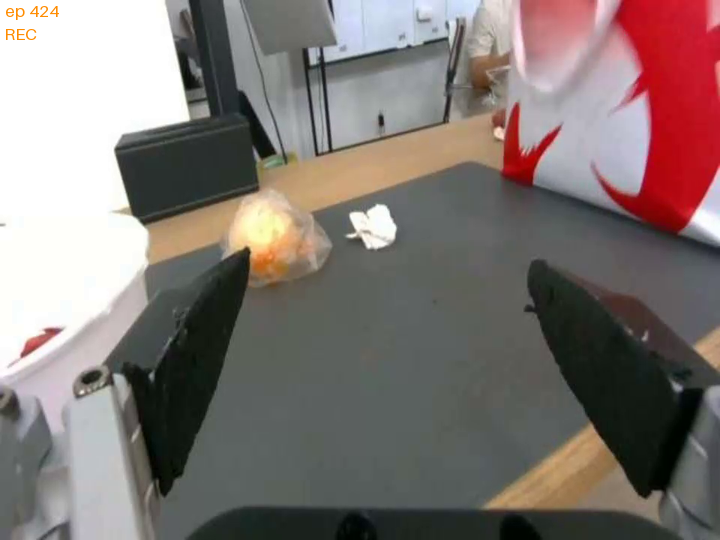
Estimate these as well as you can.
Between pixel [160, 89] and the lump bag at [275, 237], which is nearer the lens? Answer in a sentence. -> Between pixel [160, 89] and the lump bag at [275, 237], the nearer to the camera turns out to be the lump bag at [275, 237].
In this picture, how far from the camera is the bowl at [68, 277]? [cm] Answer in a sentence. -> The z-distance from the camera to the bowl at [68, 277] is 29.2 centimetres.
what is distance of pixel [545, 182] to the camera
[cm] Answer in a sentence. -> Pixel [545, 182] lies at roughly 47.6 centimetres from the camera.
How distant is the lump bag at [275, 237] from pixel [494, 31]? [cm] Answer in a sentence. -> The direct distance between pixel [494, 31] and the lump bag at [275, 237] works out to 217.1 centimetres.
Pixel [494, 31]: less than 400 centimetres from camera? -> Yes
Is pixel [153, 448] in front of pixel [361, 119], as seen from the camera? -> Yes
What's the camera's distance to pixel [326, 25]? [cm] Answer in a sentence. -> Pixel [326, 25] is at a depth of 169.6 centimetres.
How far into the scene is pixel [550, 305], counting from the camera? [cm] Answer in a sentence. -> Pixel [550, 305] appears at a camera distance of 10.8 centimetres.
